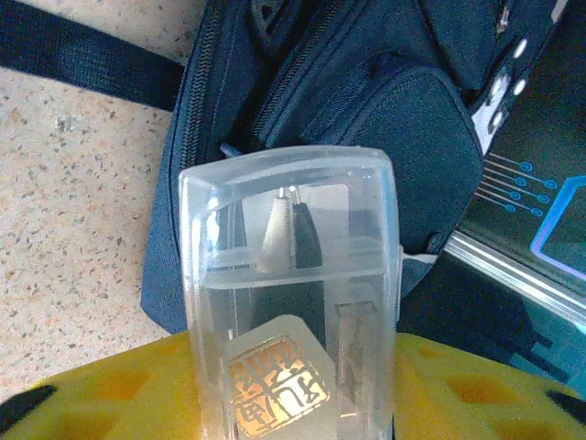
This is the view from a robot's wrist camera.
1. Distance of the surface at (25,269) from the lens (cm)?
17.5 centimetres
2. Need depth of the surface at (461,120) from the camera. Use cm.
22.3 centimetres
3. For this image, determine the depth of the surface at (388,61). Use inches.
6.6 inches
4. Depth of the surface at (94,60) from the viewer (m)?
0.150 metres
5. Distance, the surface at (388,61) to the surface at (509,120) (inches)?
16.8 inches
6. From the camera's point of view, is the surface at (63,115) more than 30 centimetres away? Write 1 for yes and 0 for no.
0
